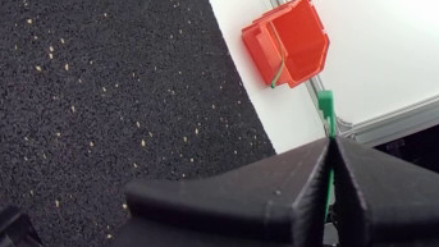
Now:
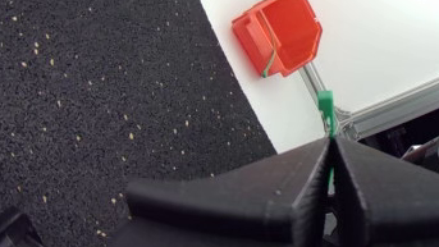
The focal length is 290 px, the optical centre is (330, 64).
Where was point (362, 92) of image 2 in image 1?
[365, 105]
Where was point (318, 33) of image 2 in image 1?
[325, 46]
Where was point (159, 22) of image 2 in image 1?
[172, 29]
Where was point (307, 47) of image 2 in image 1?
[315, 59]
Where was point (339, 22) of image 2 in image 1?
[347, 35]
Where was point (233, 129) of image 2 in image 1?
[240, 138]
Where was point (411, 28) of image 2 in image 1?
[416, 44]
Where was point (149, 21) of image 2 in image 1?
[162, 28]
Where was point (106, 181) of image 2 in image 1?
[118, 186]
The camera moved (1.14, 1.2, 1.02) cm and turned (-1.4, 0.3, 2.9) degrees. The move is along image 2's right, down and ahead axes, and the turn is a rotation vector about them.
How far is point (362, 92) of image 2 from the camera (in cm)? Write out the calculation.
Same point in image 1: (365, 105)
Lens distortion: small
Without the rotation = (365, 105) rotated by (1.4, -0.3, -2.9) degrees = (365, 96)
Parallax in y = 96 - 92 = 4 px, too small to triangulate
Estimated depth ≈ 87.1 cm
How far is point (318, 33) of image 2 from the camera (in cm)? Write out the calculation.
Same point in image 1: (325, 46)
Lens distortion: small
Without the rotation = (325, 46) rotated by (1.4, -0.3, -2.9) degrees = (322, 39)
Parallax in y = 39 - 33 = 6 px, too small to triangulate
Estimated depth ≈ 69.7 cm
